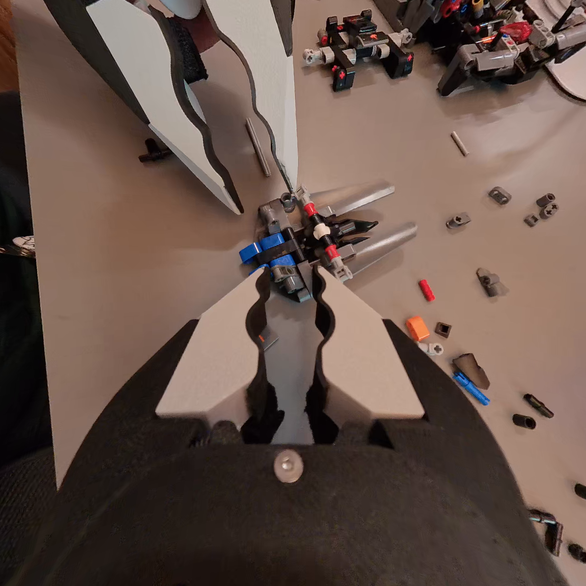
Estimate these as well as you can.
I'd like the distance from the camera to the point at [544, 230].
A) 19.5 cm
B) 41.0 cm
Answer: A) 19.5 cm
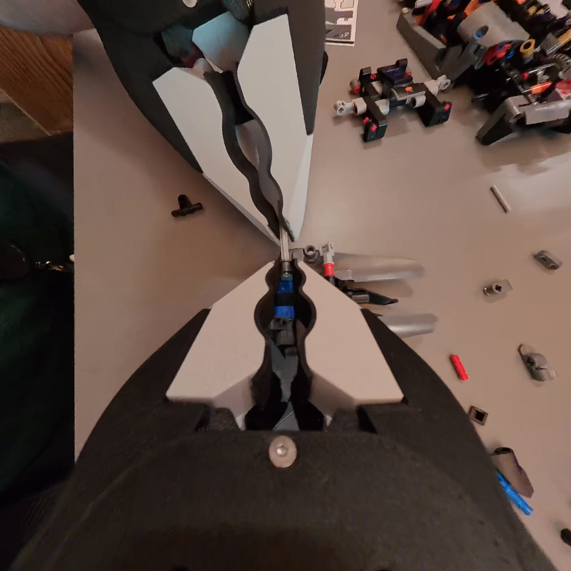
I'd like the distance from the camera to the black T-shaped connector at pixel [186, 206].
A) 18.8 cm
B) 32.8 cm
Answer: A) 18.8 cm
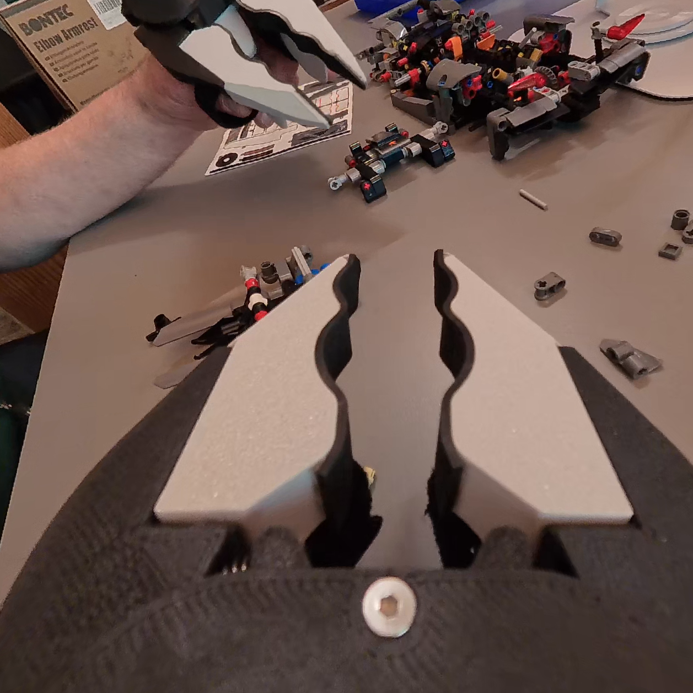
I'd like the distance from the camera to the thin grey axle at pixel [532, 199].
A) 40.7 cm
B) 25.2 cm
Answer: B) 25.2 cm
